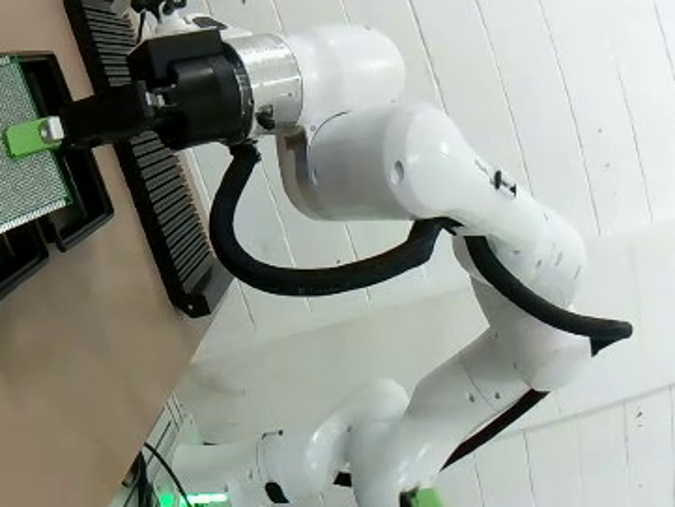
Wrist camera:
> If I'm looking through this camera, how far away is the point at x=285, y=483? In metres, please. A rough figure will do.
Somewhere near 1.0 m.
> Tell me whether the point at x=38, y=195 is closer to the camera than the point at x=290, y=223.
Yes.
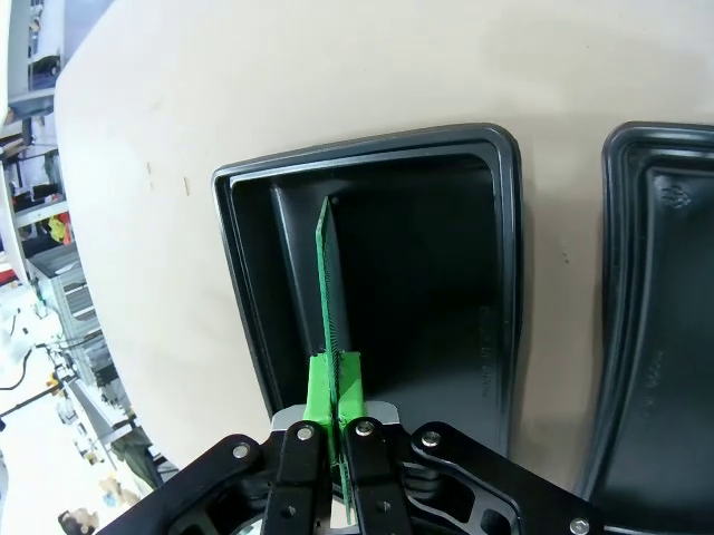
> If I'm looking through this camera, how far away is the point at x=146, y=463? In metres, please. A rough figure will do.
Somewhere near 2.2 m.
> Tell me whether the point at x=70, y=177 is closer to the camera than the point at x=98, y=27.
No.
